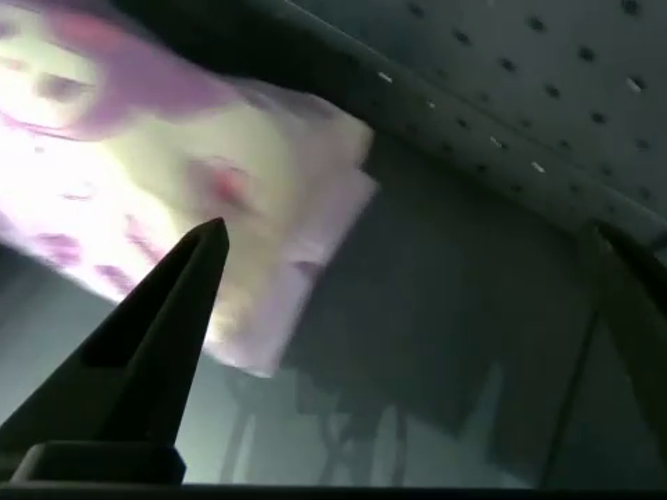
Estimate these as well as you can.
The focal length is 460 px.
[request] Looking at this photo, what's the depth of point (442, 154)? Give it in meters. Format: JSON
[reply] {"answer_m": 0.271}
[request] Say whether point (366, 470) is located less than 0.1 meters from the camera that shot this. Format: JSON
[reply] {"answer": false}
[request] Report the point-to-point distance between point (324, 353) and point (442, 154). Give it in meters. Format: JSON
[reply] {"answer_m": 0.135}
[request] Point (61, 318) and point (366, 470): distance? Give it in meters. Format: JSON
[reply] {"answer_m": 0.159}
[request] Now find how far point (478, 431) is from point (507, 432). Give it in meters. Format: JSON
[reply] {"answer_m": 0.017}
